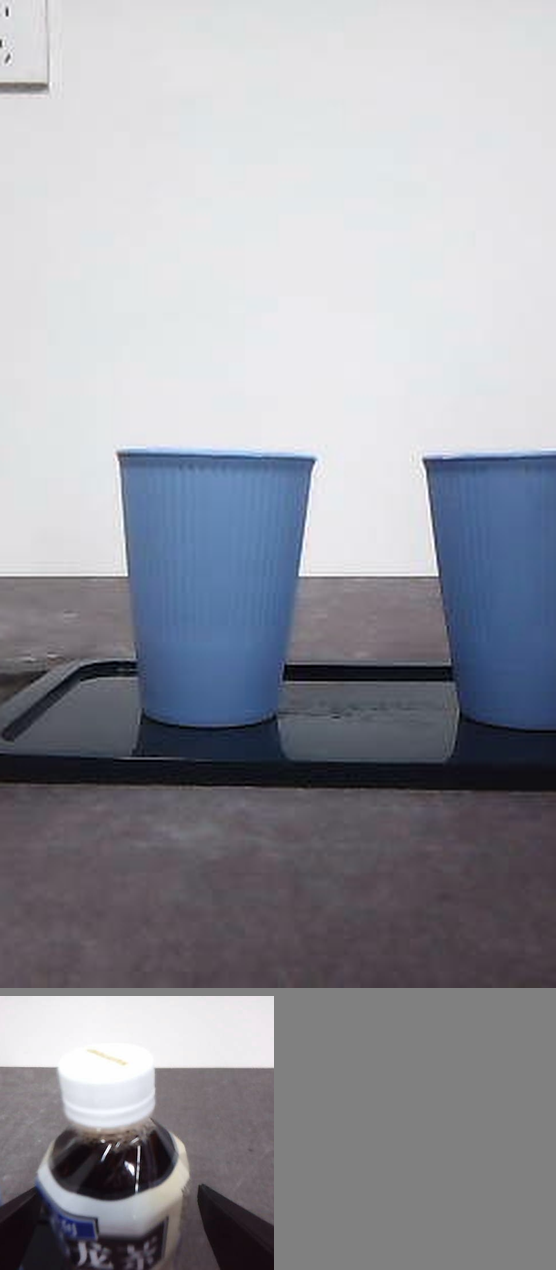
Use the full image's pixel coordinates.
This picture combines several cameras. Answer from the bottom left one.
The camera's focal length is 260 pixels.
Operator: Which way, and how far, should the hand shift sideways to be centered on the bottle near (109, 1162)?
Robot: 0.004 m left
